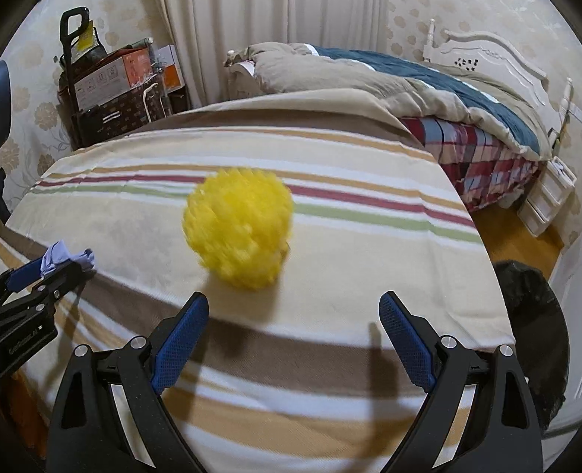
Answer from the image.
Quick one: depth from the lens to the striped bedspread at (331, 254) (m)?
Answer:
About 0.150 m from the camera.
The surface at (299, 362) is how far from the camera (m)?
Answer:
I'd estimate 0.106 m.
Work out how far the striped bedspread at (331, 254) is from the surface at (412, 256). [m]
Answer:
They're about 0.059 m apart.
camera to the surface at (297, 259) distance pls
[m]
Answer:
Somewhere near 0.148 m.
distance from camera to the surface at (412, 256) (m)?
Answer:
About 0.145 m.
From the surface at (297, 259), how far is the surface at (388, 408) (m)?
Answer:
I'd say 0.106 m.
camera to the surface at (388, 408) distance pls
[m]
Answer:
Roughly 0.085 m from the viewpoint.
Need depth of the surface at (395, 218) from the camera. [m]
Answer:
Roughly 0.169 m.
